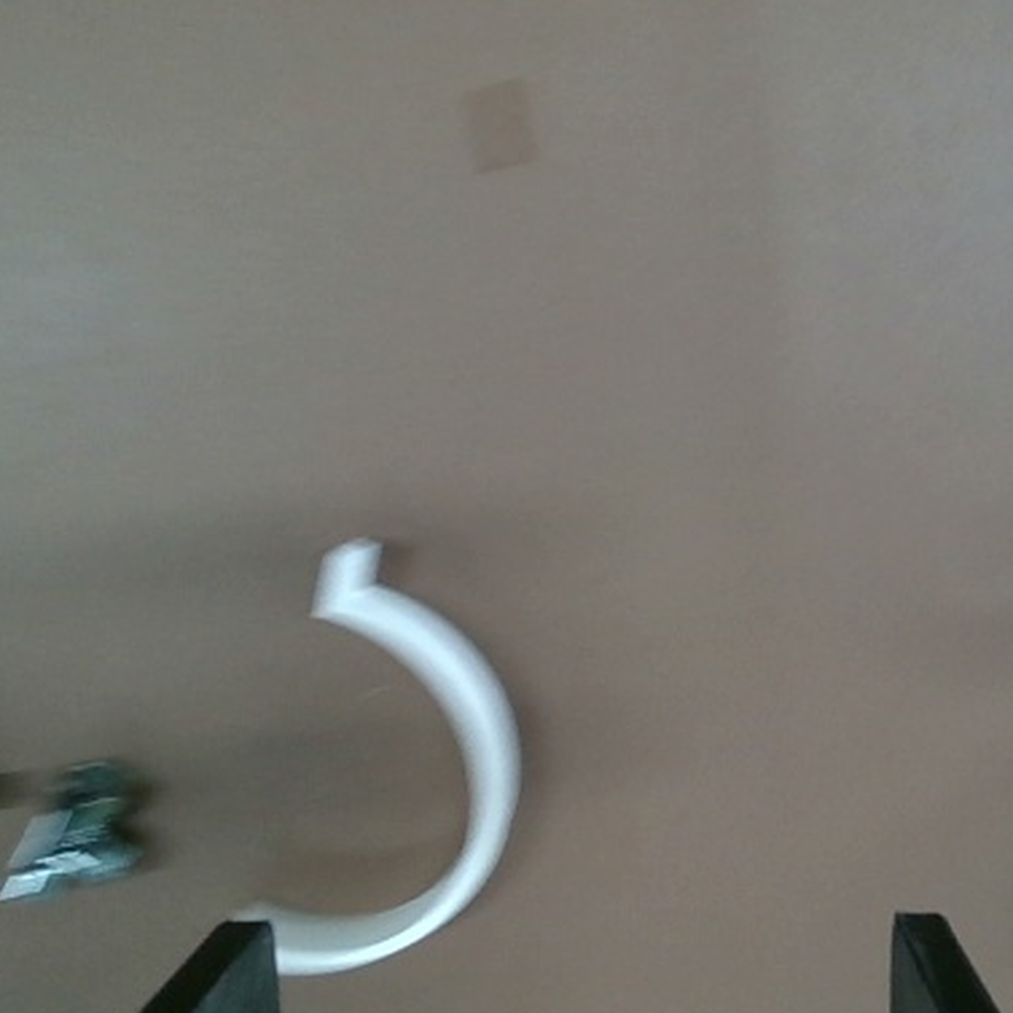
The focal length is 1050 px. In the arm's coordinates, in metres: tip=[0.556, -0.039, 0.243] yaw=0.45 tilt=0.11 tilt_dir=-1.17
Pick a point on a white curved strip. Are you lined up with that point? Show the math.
White curved strip: pixel (315, 944)
Where the gripper would land: (633, 575)
Gap right in the image ≈ -0.136 m
Gap up in the image ≈ -0.152 m
Image right, in the arm's axes = (cos(yaw), sin(yaw)) = (cos(0.45), sin(0.45)) = (0.900, 0.435)
Image up, in the arm's axes = (-sin(yaw), cos(yaw)) = (-0.435, 0.900)
Move = gap right × image right + gap up × image up = -0.136 × (0.900, 0.435) + (-0.152) × (-0.435, 0.900) = (-0.056, -0.196) m
Goal = tip + move = (0.556, -0.039) + (-0.056, -0.196) = (0.500, -0.235) m
Length of the move = √((-0.056)² + (-0.196)²) = 0.204 m
Lined up (within 0.02 m)? 0.204 ≥ 0.02, so no
